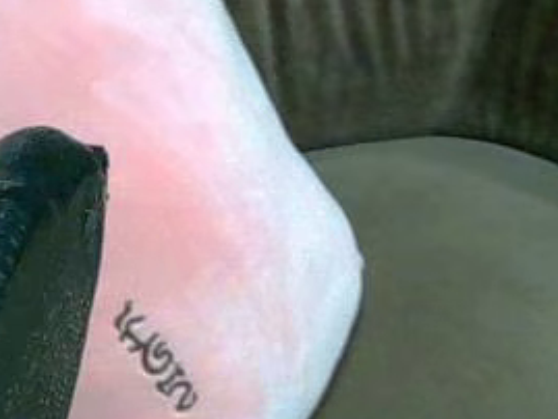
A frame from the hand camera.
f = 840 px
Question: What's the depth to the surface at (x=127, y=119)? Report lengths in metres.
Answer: Its depth is about 0.381 metres.

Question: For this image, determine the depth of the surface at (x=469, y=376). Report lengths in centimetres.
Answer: 53.2 centimetres, roughly.

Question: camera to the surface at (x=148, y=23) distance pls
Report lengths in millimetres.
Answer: 395 millimetres or so.

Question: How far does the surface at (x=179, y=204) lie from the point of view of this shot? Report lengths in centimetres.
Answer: Roughly 39.9 centimetres from the viewpoint.

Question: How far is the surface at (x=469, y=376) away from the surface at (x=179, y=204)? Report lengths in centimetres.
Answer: Just about 23.7 centimetres.

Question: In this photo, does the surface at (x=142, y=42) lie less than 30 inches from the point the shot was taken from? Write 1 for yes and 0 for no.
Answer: 1

